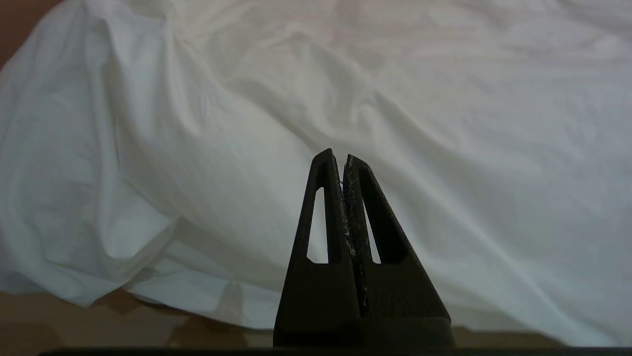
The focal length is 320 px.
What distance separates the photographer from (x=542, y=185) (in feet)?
1.051

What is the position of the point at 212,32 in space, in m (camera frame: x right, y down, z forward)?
(-0.129, -0.182, 0.406)

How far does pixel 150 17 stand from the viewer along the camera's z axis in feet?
1.015

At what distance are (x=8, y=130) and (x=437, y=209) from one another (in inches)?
16.51

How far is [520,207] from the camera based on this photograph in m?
0.324

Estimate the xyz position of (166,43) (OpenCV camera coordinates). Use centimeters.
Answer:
(-13.5, -12.2, 29.3)

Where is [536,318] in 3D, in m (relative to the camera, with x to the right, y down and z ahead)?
(0.233, 0.149, 0.335)

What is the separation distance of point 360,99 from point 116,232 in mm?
279

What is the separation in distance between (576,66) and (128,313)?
3.277 ft

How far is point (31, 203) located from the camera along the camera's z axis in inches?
12.92

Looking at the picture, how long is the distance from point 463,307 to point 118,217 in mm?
379

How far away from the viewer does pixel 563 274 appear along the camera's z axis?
0.340m

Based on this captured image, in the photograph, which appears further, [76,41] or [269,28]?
[269,28]

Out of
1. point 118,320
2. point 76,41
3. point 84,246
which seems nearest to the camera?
point 76,41

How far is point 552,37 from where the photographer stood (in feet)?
2.009

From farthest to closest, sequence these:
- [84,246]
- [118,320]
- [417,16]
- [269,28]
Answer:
[118,320], [417,16], [269,28], [84,246]

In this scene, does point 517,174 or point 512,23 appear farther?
point 512,23

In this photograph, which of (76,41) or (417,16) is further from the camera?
(417,16)

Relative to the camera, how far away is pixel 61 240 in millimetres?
344

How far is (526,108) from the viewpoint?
35.1 centimetres

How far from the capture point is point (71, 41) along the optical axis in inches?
11.94

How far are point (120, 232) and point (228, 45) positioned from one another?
229mm

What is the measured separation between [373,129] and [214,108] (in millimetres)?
150
